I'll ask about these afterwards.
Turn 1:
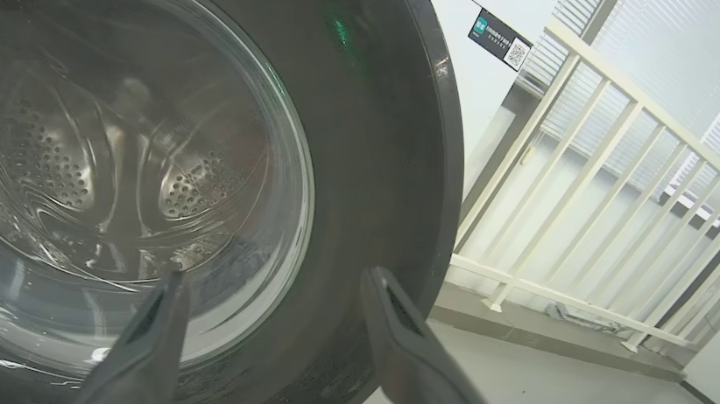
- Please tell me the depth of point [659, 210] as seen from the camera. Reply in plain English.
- I'd say 1.86 m.
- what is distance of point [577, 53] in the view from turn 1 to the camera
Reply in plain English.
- Close to 1.48 m.
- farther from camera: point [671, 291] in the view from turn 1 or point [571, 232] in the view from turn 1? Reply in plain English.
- Point [671, 291] in the view from turn 1 is more distant.
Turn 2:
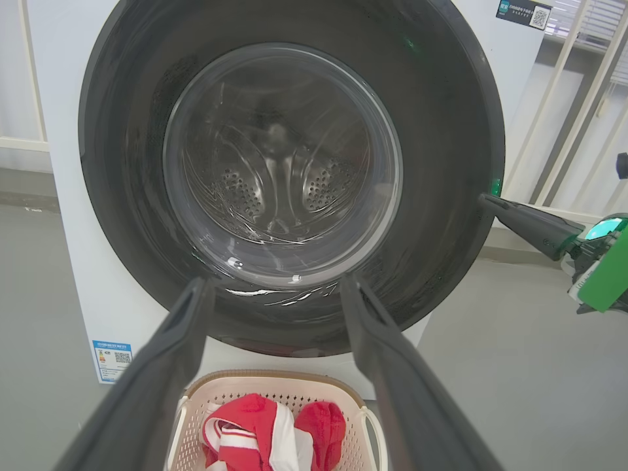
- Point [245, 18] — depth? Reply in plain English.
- 0.32 m, roughly.
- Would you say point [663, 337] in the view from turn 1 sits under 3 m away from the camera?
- yep
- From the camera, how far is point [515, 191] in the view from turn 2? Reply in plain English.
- It's roughly 1.41 m from the lens.
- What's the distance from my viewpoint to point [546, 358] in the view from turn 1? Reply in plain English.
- Its depth is about 1.74 m.
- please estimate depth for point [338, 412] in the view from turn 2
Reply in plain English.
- Looks like 0.52 m.
